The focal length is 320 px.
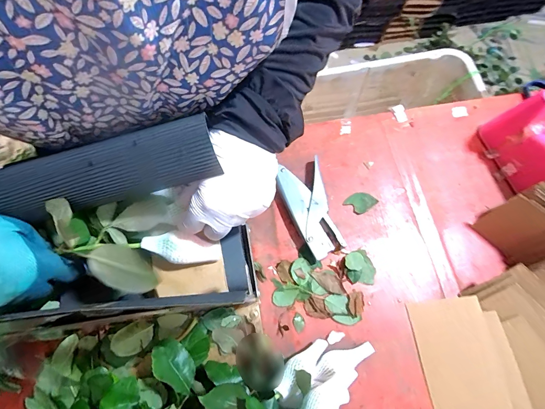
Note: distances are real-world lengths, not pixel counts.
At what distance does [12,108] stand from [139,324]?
27.9cm

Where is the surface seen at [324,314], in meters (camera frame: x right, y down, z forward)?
(0.067, 0.145, 0.422)

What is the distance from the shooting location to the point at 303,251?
45.2 cm

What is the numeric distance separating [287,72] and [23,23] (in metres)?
0.192

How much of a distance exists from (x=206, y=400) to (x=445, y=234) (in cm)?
37.5

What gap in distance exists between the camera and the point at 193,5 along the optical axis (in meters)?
0.190

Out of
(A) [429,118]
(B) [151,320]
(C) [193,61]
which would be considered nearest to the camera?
(C) [193,61]

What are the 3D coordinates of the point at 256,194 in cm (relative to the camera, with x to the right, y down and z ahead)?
(-1.6, -0.9, 30.1)

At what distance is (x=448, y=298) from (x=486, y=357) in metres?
0.073

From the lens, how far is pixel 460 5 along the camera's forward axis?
1.392 metres

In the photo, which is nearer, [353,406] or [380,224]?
[353,406]

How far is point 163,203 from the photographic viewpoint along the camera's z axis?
0.336 m

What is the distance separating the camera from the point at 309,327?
0.418m

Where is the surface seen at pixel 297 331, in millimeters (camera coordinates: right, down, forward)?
(31, 165, 417)

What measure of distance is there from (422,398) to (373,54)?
1.549 metres

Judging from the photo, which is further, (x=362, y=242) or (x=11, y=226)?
(x=362, y=242)

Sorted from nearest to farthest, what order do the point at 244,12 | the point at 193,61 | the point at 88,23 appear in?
1. the point at 88,23
2. the point at 244,12
3. the point at 193,61

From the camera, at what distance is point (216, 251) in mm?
344

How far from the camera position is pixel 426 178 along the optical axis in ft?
1.618

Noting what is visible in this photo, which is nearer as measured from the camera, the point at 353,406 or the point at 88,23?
the point at 88,23

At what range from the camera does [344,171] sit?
1.608 ft

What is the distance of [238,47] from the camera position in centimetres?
22.1

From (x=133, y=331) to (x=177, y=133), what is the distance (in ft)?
0.876
